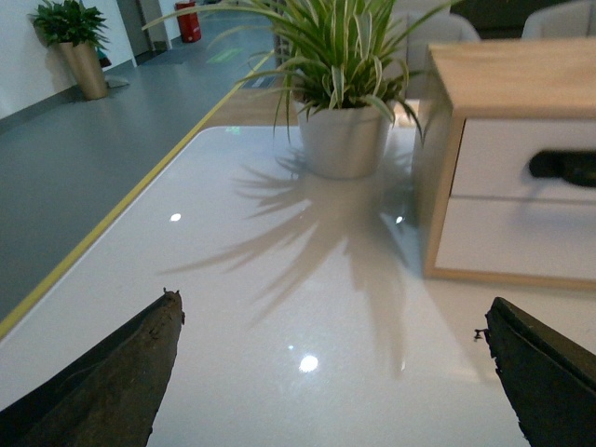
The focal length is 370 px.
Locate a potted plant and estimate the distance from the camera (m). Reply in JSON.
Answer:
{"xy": [345, 130], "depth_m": 0.565}

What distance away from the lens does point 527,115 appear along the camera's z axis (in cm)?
30.6

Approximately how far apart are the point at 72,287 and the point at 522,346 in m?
0.519

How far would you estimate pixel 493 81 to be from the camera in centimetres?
35.8

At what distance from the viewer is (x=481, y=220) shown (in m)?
0.370

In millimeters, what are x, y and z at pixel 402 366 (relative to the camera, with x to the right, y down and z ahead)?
(101, 132, 356)

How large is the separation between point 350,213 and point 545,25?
0.947 metres

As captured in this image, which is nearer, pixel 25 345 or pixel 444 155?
pixel 444 155

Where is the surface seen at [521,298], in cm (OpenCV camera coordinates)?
(24.6, 7.7, 40.6)

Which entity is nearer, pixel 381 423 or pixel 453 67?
pixel 381 423

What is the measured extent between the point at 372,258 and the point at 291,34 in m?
0.335

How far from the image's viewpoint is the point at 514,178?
33.8 cm

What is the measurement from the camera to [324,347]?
1.241 ft

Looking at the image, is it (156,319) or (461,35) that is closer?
(156,319)

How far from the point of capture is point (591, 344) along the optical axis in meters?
0.357

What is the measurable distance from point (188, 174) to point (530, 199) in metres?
0.553

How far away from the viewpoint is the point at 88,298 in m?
0.456

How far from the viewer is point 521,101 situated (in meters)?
0.311
